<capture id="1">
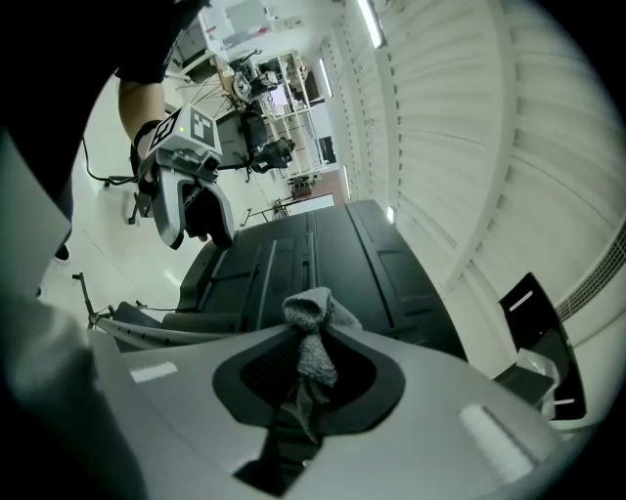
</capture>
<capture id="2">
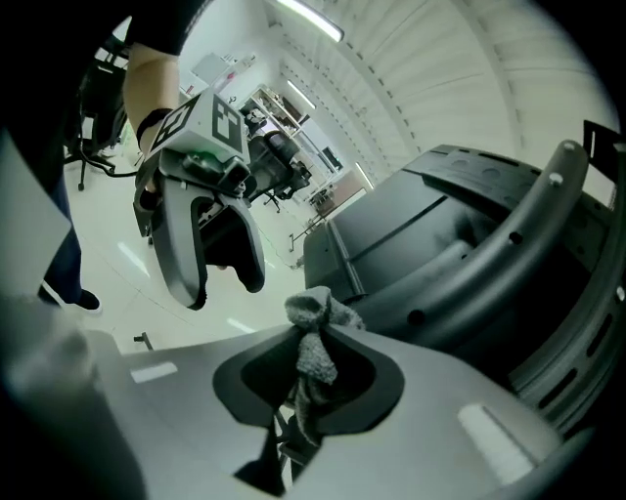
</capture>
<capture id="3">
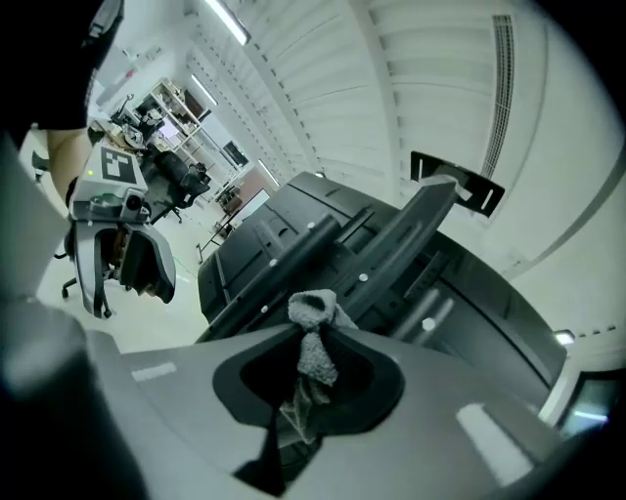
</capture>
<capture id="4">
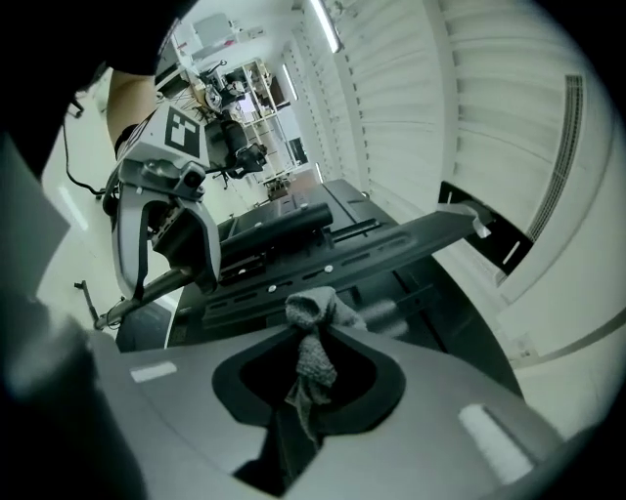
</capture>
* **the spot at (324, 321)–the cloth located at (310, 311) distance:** 12 millimeters
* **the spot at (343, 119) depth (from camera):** 2389 millimeters
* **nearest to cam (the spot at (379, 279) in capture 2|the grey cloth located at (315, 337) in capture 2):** the grey cloth located at (315, 337) in capture 2
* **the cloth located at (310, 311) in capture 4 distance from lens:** 99 millimeters
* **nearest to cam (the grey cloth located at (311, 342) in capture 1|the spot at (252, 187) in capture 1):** the grey cloth located at (311, 342) in capture 1
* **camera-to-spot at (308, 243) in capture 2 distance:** 478 millimeters
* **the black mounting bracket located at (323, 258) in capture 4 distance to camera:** 227 millimeters
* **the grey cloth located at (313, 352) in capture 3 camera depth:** 86 millimeters
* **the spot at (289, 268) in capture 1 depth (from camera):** 247 millimeters
